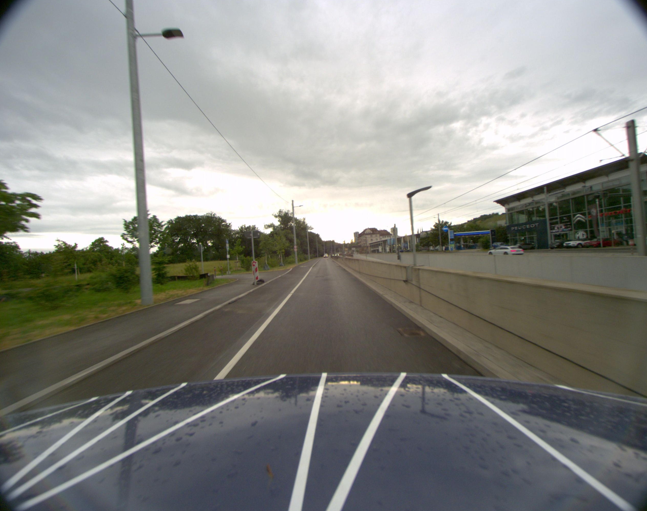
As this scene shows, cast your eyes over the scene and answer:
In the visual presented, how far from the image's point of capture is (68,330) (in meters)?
5.87

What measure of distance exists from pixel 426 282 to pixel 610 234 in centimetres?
4592

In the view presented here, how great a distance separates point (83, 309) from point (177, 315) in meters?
4.45

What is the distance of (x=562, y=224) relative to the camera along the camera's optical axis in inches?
1667

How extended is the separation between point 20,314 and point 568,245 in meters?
56.9

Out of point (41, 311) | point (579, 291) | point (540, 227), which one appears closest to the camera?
point (41, 311)

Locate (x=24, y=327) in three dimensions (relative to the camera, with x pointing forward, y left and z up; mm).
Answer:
(6468, 8225, -1970)

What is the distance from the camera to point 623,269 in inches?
357

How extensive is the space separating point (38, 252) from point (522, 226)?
112403mm

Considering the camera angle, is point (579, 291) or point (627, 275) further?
point (579, 291)

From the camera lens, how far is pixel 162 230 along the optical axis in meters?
16.1

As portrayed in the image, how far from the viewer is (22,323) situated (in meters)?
6.67

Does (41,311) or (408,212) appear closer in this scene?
(408,212)

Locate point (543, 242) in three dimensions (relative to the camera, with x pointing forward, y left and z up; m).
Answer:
(46.13, -43.59, 2.56)

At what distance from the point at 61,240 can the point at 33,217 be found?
24.4 m

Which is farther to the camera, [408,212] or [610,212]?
[610,212]

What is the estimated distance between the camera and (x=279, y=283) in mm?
13806

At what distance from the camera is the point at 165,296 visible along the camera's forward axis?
10.6m

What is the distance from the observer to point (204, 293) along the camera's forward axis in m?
11.0

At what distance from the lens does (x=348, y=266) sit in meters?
24.0

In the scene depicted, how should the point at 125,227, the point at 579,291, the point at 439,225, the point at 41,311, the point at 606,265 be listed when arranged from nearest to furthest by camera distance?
the point at 41,311 → the point at 606,265 → the point at 579,291 → the point at 125,227 → the point at 439,225

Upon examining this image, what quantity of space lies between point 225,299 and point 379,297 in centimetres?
585

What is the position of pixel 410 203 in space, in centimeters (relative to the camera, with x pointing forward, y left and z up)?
(643, -238, 144)
